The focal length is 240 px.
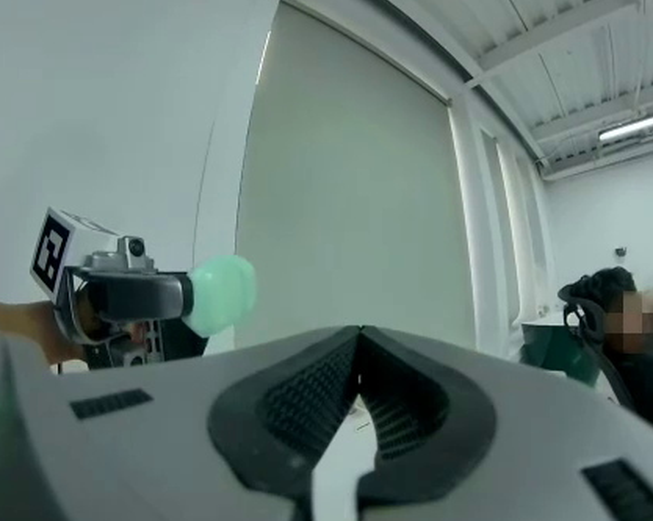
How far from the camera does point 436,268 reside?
1.25 meters

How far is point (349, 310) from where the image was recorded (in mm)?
941

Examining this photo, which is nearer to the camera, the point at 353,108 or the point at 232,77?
the point at 232,77

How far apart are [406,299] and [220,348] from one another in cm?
84.9

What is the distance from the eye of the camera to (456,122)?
1.50 meters

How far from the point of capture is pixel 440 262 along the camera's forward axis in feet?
4.22

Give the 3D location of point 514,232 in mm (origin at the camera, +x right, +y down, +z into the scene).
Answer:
(1870, -211, 1911)

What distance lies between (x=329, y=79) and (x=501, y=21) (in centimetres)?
151.7

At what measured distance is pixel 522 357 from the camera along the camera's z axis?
151.2 cm

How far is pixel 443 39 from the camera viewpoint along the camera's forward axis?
1031 mm

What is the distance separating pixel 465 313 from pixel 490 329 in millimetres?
231

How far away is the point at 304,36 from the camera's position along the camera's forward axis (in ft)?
2.82

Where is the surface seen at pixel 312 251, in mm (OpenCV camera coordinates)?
(-52, -33, 871)

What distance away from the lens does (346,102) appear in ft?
3.22

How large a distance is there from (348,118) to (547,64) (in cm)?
216.5

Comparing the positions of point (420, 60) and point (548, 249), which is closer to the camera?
point (420, 60)

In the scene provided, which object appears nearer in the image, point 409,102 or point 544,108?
point 409,102
